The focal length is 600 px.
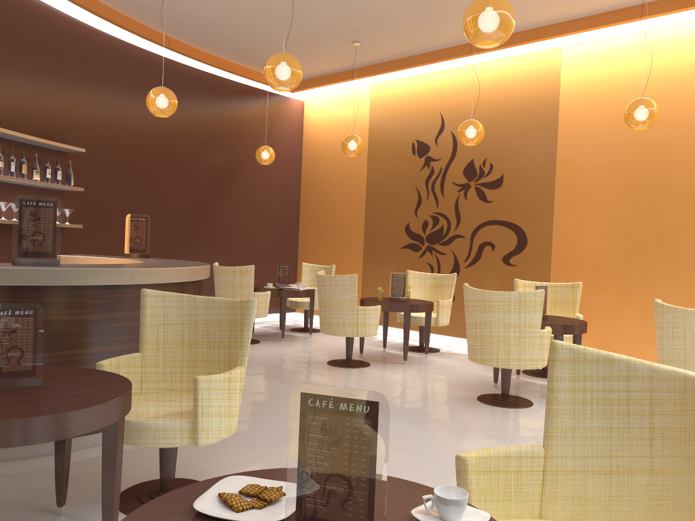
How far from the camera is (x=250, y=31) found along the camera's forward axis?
7726mm

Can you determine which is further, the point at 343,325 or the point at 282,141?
the point at 282,141

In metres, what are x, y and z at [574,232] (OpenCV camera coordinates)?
(2.74, -0.34, 7.28)

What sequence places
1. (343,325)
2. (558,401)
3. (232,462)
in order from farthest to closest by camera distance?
(343,325)
(232,462)
(558,401)

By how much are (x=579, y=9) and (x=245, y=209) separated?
553 centimetres

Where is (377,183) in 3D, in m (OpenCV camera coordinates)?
(0.47, -1.20, 9.38)

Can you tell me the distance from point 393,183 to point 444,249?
1374 mm

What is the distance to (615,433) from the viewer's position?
6.05 ft

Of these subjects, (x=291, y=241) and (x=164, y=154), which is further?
(x=291, y=241)

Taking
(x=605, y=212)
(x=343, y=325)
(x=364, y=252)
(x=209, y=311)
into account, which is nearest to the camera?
(x=209, y=311)

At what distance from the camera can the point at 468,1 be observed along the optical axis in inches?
256

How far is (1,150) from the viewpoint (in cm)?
586

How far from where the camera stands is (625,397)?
1837 mm

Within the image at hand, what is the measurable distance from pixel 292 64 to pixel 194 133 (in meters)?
4.60

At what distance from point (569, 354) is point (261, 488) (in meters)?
1.07

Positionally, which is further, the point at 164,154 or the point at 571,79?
the point at 164,154

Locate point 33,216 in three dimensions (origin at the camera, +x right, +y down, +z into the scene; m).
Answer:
(-1.86, -0.26, 3.57)

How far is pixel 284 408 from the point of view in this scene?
15.5 feet

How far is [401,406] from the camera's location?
16.2 feet

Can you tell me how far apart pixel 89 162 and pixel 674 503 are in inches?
281

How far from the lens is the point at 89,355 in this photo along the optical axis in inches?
142

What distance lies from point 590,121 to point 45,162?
628 cm

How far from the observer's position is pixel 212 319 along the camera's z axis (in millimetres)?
3296
